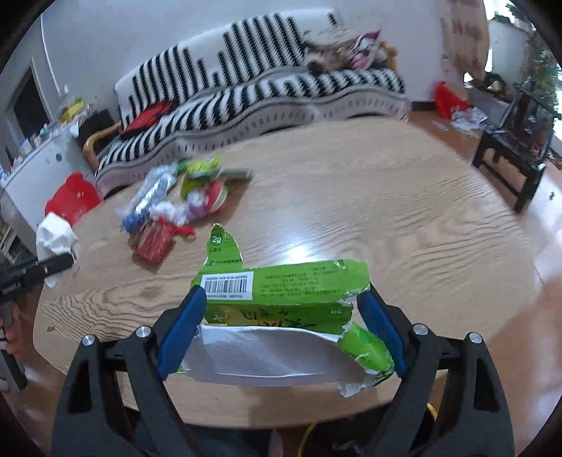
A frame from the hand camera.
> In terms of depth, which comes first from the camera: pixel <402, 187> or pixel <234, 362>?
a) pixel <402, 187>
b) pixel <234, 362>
b
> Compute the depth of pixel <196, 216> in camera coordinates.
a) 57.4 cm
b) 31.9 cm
b
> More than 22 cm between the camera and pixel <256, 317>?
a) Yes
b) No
b
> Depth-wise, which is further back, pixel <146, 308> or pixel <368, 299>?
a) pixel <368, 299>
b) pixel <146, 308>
b
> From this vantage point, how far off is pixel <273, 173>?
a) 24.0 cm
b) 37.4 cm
b
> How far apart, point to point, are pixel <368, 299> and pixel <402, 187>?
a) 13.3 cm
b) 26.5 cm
b
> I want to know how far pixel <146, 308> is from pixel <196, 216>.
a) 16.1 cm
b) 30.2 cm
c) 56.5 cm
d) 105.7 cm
a
